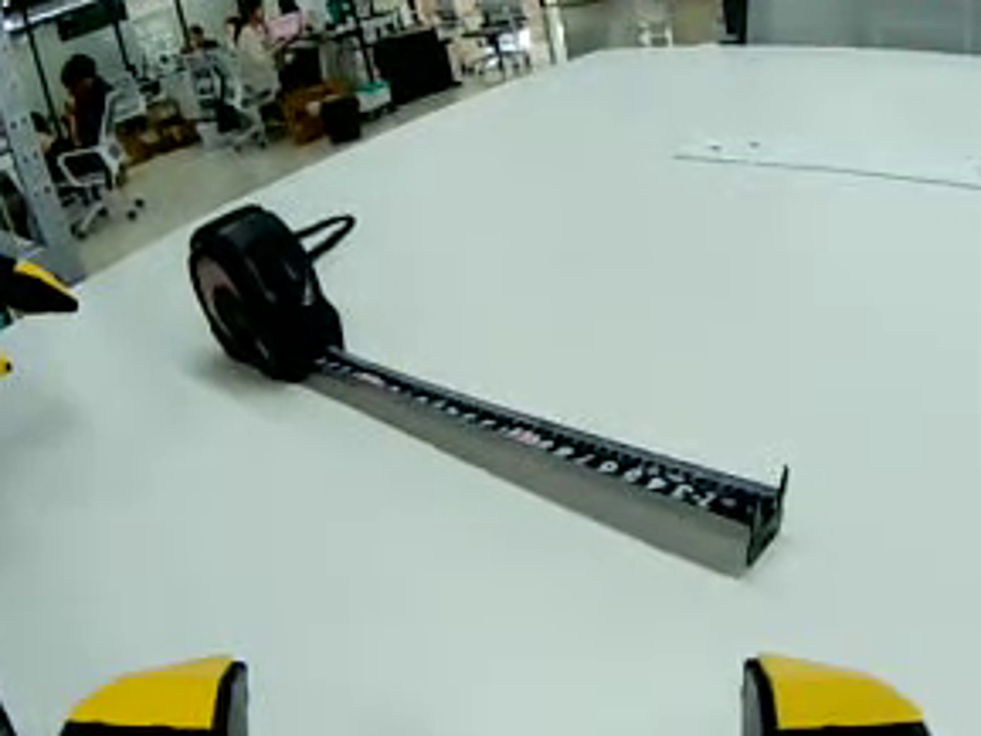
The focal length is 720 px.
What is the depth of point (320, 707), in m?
0.185
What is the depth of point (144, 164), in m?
5.409
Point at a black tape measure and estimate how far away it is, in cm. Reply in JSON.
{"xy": [273, 320], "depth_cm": 34.9}
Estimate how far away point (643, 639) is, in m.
0.189
